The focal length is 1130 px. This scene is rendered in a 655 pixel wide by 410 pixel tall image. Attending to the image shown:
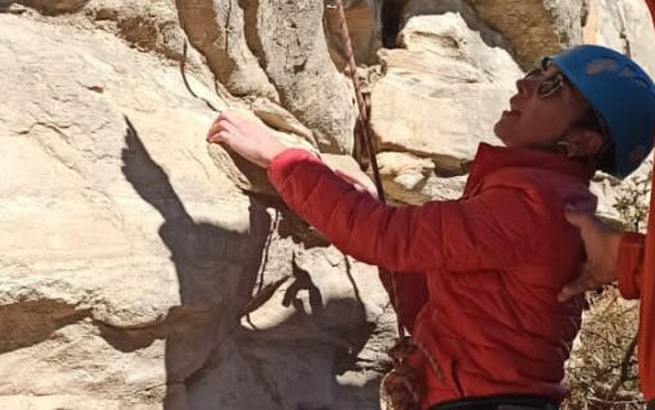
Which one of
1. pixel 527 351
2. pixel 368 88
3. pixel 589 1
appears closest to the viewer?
pixel 527 351

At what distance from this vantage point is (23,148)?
2.98 metres

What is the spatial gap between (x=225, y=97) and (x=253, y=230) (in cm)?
62

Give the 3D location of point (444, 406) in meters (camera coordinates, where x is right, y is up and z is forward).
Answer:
(0.28, -0.48, 2.72)

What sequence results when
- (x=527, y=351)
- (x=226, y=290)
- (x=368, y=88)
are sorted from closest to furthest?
(x=527, y=351) < (x=226, y=290) < (x=368, y=88)

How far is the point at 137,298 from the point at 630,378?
356cm

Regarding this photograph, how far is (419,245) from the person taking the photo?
2657 mm

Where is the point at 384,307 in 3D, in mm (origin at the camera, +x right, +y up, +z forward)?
(194, -342, 3793)

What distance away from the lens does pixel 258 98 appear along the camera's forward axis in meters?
3.90

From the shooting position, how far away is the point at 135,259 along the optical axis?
3.02 meters

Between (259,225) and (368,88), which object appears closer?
(259,225)

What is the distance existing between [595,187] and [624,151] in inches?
143

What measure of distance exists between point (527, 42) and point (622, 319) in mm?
1709

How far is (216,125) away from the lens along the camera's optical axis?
11.0 ft

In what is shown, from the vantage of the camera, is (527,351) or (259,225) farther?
(259,225)

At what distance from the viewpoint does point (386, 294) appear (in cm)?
384

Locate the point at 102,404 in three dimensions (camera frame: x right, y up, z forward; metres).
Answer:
(-0.57, -0.51, 2.95)

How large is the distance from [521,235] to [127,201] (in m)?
1.11

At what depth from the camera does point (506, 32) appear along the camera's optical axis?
230 inches

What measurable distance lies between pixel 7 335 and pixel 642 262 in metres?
1.57

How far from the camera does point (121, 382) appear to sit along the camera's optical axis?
2987 mm

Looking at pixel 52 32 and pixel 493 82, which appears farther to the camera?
pixel 493 82

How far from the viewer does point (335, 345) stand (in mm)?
3644
